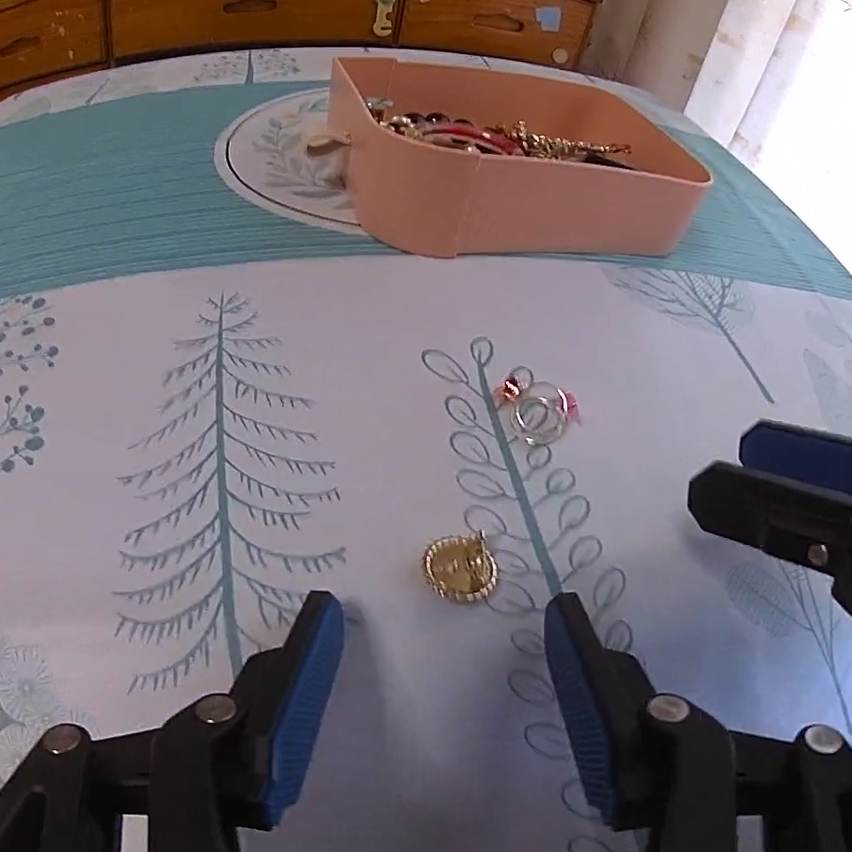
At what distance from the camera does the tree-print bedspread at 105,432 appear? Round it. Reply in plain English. 14cm from the camera.
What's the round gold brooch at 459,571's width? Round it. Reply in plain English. About 2cm across.
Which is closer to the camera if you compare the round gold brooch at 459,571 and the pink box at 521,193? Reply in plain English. I'd say the round gold brooch.
